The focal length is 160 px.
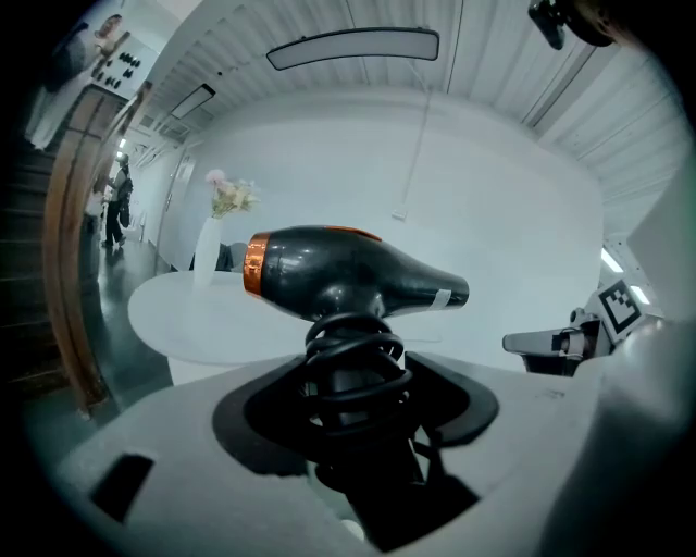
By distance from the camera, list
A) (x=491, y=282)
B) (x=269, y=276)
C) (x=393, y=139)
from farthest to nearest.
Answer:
1. (x=393, y=139)
2. (x=491, y=282)
3. (x=269, y=276)

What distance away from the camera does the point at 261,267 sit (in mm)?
99

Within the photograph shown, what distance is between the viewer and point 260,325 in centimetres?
36.4

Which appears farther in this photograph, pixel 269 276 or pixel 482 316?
pixel 482 316

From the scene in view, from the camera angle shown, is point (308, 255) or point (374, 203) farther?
point (374, 203)

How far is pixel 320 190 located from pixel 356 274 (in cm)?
125.6

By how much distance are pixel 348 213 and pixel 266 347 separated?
3.296 ft

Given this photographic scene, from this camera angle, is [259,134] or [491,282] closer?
[491,282]

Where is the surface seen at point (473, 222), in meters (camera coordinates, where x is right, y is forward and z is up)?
(0.798, 0.897, 0.356)

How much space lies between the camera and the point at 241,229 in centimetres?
135.4

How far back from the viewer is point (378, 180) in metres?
1.043

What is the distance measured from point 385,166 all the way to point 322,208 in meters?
0.546

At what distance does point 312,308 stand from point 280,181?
154.3cm

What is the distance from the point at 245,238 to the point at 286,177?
662 mm

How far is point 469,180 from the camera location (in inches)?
35.00

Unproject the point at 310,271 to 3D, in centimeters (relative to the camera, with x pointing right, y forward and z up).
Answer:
(-2.5, 10.1, 0.3)

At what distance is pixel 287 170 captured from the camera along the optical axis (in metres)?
1.226

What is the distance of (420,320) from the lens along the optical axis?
36.01 inches

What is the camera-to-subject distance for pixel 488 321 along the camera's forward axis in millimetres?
862

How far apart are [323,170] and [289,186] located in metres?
0.314

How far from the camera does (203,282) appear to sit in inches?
16.72

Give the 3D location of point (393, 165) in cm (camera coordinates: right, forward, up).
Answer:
(29.8, 101.5, 78.7)

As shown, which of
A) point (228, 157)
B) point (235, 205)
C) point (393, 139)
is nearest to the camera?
point (235, 205)
